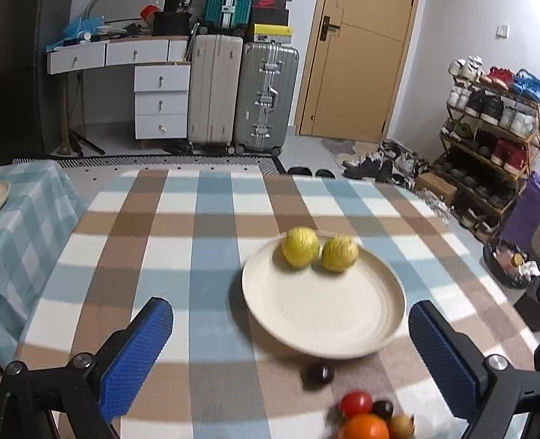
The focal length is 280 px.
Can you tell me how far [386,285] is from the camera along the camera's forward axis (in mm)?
406

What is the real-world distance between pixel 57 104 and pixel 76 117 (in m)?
0.373

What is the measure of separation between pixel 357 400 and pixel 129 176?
24.84 inches

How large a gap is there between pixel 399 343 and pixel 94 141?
8.591 feet

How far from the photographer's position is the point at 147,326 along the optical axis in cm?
9.0

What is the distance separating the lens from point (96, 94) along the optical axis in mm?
2055

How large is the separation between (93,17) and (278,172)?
85.37 inches

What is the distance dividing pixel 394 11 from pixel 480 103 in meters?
1.682

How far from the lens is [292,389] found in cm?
27.3

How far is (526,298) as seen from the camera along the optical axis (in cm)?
80.5

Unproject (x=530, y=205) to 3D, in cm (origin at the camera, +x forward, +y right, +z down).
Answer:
(112.5, 149.7, -7.9)

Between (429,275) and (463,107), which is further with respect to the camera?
(463,107)

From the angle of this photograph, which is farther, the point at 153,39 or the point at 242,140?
the point at 242,140

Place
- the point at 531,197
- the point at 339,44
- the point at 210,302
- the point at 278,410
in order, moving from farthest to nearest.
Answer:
the point at 339,44 → the point at 531,197 → the point at 210,302 → the point at 278,410

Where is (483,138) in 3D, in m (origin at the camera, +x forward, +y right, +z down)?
(1.607, 1.572, -0.609)

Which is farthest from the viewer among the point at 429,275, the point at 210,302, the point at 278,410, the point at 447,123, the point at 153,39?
the point at 447,123

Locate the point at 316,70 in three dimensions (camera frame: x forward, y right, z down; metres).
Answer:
(2.586, 0.456, -1.521)

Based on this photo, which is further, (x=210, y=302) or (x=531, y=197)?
(x=531, y=197)

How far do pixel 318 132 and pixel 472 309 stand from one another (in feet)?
9.377

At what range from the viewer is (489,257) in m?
0.889

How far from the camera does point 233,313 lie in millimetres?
354

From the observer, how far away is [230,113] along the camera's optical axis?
1933mm

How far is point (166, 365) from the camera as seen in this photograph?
275 millimetres
